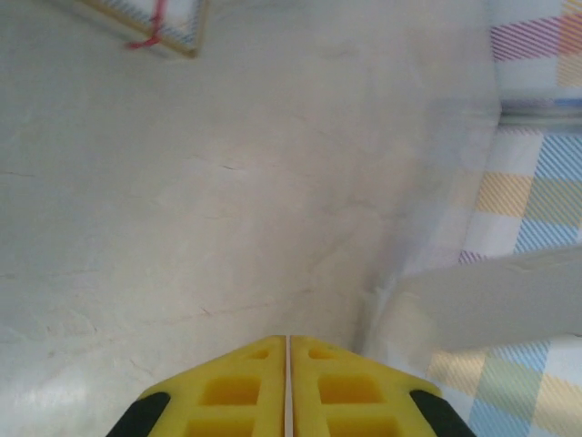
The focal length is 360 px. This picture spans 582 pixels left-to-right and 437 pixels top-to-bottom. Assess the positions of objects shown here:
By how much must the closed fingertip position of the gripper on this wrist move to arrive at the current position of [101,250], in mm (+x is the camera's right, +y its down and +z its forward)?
(-74, -23, 48)

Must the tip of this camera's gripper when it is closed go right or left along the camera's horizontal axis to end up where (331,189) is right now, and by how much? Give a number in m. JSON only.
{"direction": "right", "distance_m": 0.033}

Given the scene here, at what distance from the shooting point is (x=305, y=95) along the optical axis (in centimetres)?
22.0

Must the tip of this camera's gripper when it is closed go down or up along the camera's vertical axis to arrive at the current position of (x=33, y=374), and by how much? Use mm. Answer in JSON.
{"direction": "down", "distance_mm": 22}

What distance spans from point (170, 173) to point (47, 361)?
8.7 centimetres

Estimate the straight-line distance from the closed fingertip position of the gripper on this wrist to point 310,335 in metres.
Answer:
0.201

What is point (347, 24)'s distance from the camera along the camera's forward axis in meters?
0.239

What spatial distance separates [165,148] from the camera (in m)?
0.154

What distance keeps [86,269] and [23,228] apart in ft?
0.089

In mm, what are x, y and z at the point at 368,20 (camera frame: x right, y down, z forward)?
(61, -146, 259)

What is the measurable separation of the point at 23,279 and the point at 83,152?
0.159ft

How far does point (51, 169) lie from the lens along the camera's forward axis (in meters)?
0.122

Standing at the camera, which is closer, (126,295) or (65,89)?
(65,89)

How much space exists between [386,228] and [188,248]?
24.0cm

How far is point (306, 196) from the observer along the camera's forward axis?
0.795ft

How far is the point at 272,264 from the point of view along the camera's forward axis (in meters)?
0.228

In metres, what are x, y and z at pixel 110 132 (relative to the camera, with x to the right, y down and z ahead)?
(-0.066, -0.033, 0.134)

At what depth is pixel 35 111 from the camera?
115 mm

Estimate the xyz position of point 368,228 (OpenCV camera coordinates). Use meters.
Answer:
(0.076, 0.008, 0.328)

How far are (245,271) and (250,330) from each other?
42 millimetres

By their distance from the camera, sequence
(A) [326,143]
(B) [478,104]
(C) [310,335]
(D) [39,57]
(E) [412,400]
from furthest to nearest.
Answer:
(B) [478,104], (C) [310,335], (A) [326,143], (D) [39,57], (E) [412,400]

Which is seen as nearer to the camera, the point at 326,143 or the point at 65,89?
the point at 65,89

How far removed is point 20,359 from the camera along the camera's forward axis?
0.413ft

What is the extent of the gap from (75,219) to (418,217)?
15.14 inches

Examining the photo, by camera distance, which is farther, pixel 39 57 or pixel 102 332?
pixel 102 332

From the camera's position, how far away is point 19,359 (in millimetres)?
126

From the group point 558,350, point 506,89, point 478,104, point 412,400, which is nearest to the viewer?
point 412,400
